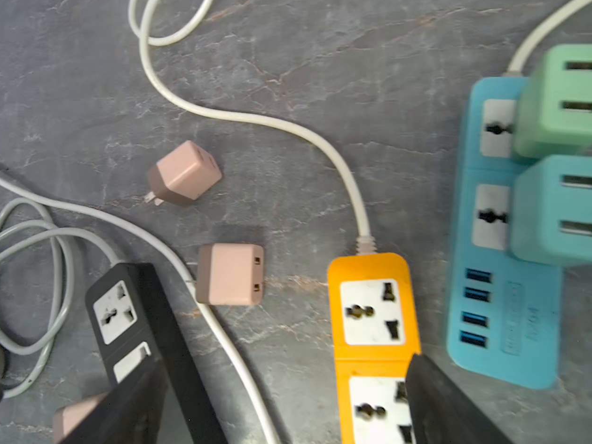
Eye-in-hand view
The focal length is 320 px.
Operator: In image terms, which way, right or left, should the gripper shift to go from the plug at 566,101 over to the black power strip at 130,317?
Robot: Left.
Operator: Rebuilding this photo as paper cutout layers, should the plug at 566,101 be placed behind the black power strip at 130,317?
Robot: No.
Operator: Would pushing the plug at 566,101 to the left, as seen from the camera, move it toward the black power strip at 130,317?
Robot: Yes.
